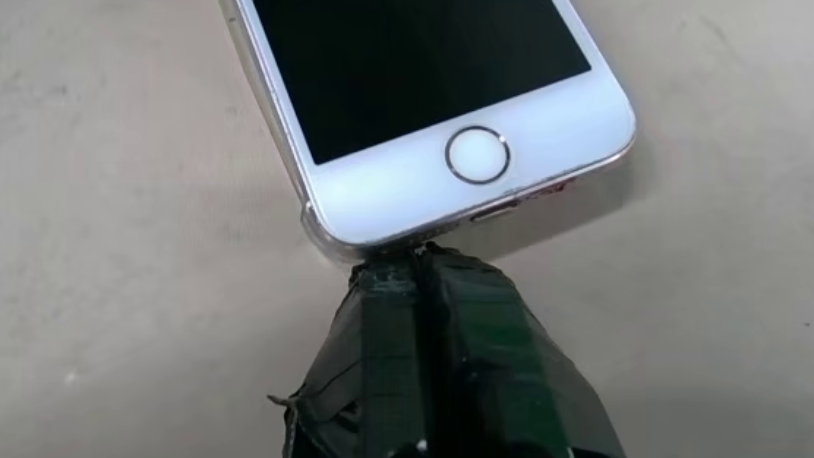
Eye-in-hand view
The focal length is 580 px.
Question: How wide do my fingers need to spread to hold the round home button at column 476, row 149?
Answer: My estimate is 1.1 centimeters.

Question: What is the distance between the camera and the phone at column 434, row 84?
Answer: Around 10.2 centimeters.

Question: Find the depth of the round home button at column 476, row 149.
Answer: About 9.7 centimeters.

